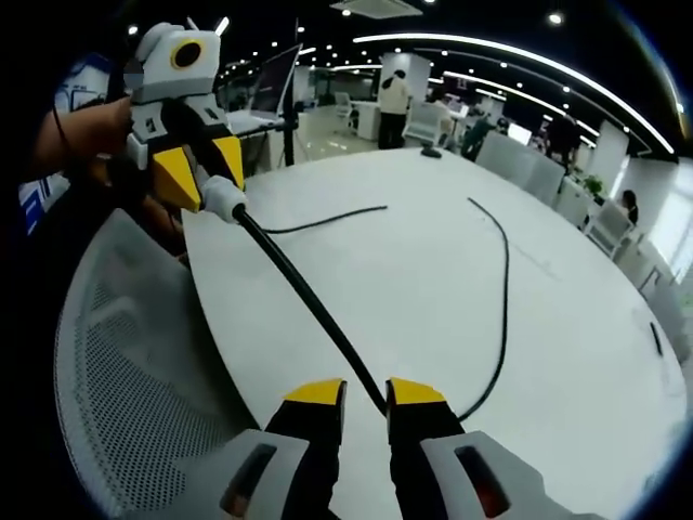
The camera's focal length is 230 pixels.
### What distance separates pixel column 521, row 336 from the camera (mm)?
272 millimetres.

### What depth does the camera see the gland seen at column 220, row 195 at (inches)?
I'd say 4.1 inches.

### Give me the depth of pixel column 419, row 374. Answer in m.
Maybe 0.233 metres.

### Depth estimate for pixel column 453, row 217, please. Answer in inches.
Approximately 19.6 inches.

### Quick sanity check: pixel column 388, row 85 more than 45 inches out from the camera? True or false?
True.

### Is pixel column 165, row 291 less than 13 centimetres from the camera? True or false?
False.

